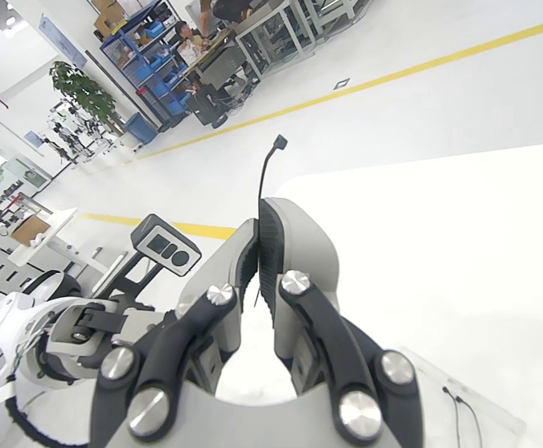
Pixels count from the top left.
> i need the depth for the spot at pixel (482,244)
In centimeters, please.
Close to 33.7 centimeters.
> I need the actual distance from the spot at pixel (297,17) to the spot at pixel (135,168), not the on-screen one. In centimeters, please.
I'd say 321.3 centimeters.
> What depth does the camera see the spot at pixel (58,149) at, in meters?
Roughly 5.567 meters.
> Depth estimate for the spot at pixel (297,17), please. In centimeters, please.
About 336.9 centimeters.
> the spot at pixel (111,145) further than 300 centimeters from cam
yes
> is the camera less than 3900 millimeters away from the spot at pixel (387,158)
yes
